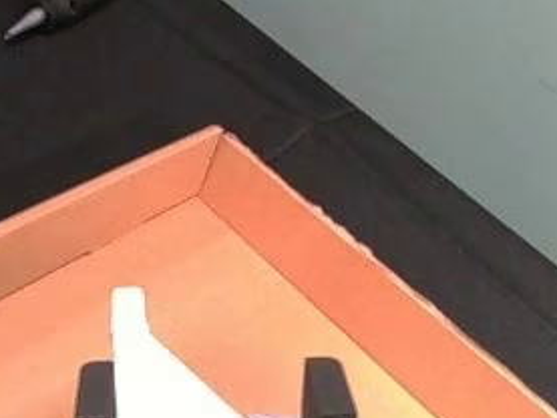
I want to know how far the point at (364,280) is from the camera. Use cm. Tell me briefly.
About 32.7 centimetres from the camera.

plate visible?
No.

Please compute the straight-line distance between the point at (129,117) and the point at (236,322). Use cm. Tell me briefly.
The distance is about 12.5 centimetres.

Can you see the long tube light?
No.

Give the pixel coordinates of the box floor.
(13,386)

